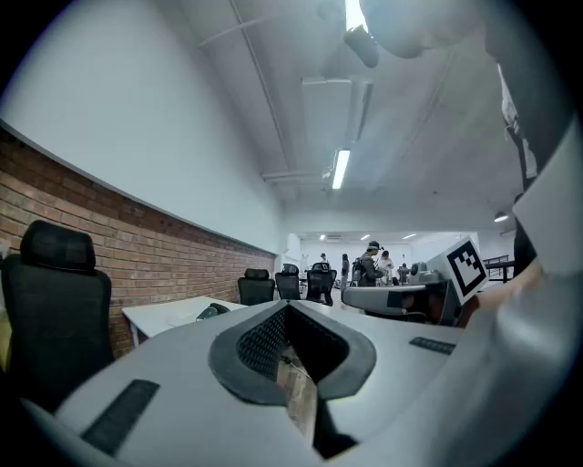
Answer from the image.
How far from the camera would you say the surface at [265, 195] is in m? A rough figure will do.
Answer:
approx. 2.7 m
Please give distance of the surface at [374, 322] from the surface at [168, 277]. [m] A rough figure will do.
Answer:
approx. 1.3 m
How far is the surface at [223, 180] from me, looking through this camera in m? A rough figure will do.
Answer:
approx. 1.4 m
Is the surface at [216, 178] more distant from the camera than 0.69 m? Reply YES or NO.
Answer:
YES
I want to know how far the surface at [411, 176] is from the surface at [216, 178]. [m] A rough figure will do.
Answer:
approx. 3.9 m
How far off is the surface at [411, 176] from whoever took this picture in m? A rough figure will do.
Answer:
approx. 2.4 m
Which of these two is further from the camera: the surface at [271, 148], the surface at [374, 322]?
Answer:
the surface at [271, 148]
